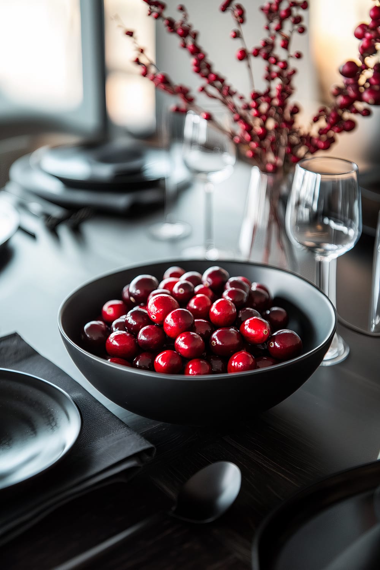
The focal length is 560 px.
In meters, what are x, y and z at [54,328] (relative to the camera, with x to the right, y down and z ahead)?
(-0.19, 0.06, 0.80)

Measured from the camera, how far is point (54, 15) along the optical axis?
2672mm

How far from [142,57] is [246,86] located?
660mm

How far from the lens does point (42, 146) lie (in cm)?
163

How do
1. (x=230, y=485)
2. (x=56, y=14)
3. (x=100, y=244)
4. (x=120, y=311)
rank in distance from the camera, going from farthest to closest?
1. (x=56, y=14)
2. (x=100, y=244)
3. (x=120, y=311)
4. (x=230, y=485)

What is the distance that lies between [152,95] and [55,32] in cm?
55

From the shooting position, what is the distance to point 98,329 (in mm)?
637

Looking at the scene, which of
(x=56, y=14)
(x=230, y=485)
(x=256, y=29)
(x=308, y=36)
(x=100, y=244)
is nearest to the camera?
(x=230, y=485)

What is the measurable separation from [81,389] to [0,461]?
0.15m

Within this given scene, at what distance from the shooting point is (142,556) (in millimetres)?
444

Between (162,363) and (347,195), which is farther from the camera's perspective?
(347,195)

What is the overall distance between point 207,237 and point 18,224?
0.36m

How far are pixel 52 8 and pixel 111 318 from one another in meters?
2.46

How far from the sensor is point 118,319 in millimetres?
645

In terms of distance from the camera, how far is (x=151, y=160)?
4.41 feet

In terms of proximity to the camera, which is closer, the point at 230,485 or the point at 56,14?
the point at 230,485

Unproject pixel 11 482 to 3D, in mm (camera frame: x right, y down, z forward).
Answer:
(-146, 162, 458)

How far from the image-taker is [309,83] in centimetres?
191

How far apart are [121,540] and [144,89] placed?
273 centimetres

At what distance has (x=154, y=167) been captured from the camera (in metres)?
1.31

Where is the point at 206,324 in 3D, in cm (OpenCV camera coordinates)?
(2, 4, 61)

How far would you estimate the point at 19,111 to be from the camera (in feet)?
9.07

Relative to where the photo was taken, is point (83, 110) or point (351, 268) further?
point (83, 110)
